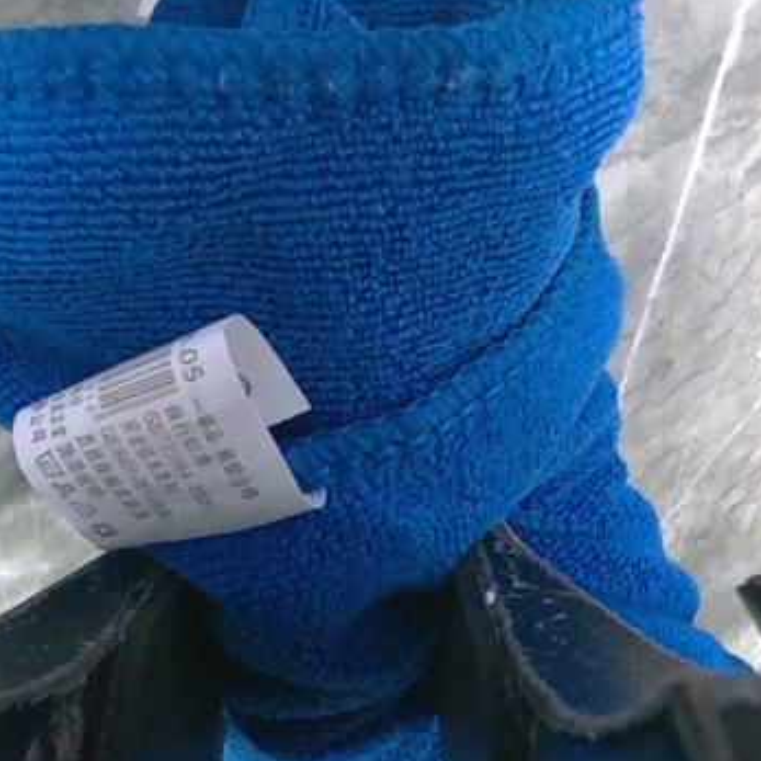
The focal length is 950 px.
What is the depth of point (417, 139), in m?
0.087
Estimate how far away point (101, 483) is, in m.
0.099
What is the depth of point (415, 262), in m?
0.094
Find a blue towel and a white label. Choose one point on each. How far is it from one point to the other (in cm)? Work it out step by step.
Blue towel: pixel (330, 211), depth ~ 8.9 cm
White label: pixel (158, 435), depth ~ 9.5 cm
Offset across the image ~ 2.8 cm
Depth offset = 9.5 - 8.9 = 0.6 cm
Total distance = sqrt(offset across the image**2 + depth offset**2) = sqrt(2.8**2 + 0.6**2) = 2.9 cm
